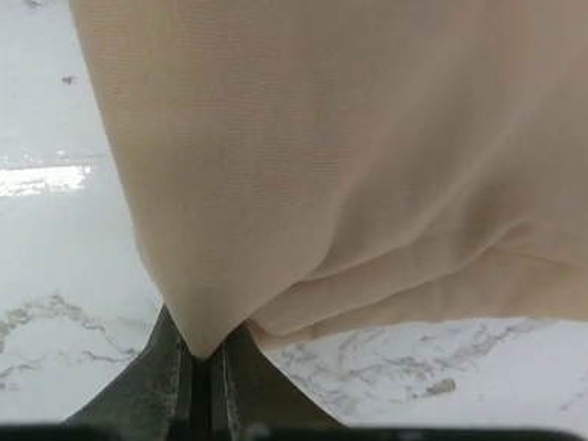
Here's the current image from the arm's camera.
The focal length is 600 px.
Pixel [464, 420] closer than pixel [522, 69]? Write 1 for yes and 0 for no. 0
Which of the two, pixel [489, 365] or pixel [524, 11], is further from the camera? pixel [489, 365]
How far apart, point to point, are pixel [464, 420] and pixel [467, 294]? 72 mm
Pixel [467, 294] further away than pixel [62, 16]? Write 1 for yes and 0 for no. 1
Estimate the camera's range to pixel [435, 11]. 191 mm
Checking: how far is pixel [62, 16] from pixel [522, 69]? 155 mm
